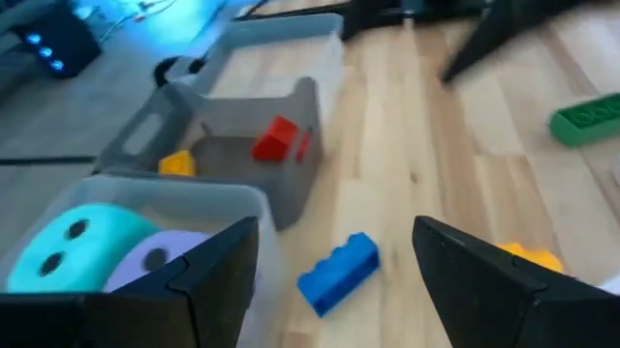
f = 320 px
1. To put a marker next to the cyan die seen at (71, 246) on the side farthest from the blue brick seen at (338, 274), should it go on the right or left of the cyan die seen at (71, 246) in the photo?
Left
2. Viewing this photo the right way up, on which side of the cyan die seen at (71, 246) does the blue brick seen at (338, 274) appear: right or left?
Right
